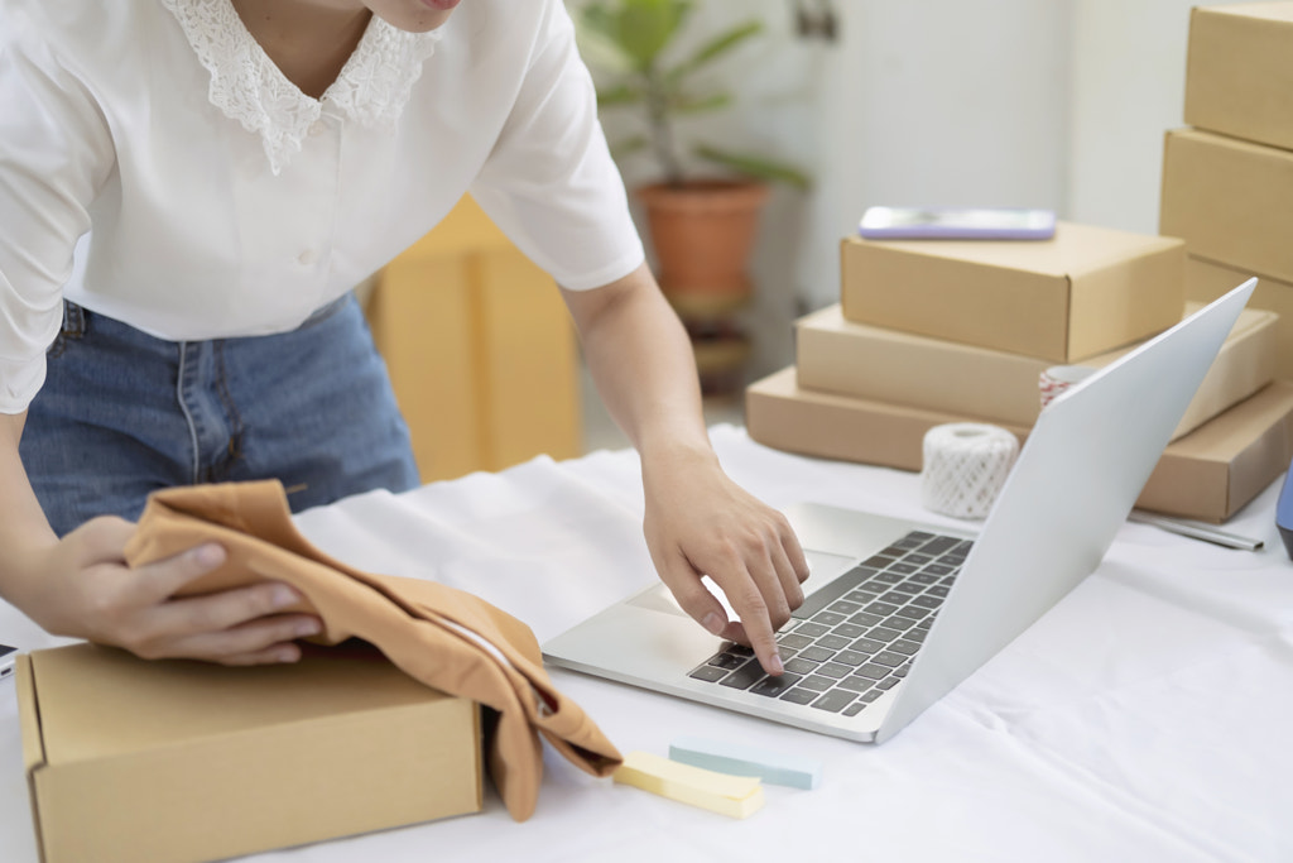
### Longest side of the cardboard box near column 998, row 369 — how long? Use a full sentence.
At its longest, the cardboard box near column 998, row 369 measures roughly 0.37m.

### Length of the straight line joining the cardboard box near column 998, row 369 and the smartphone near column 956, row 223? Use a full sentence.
The actual distance between the cardboard box near column 998, row 369 and the smartphone near column 956, row 223 is close to 0.15m.

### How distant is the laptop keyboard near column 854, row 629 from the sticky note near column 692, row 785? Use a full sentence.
The sticky note near column 692, row 785 and the laptop keyboard near column 854, row 629 are 0.21m apart.

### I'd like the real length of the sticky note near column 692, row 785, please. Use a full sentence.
The physical length of the sticky note near column 692, row 785 comes to roughly 0.08m.

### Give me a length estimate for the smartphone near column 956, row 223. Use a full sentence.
Along its longest axis, the smartphone near column 956, row 223 measures 0.16m.

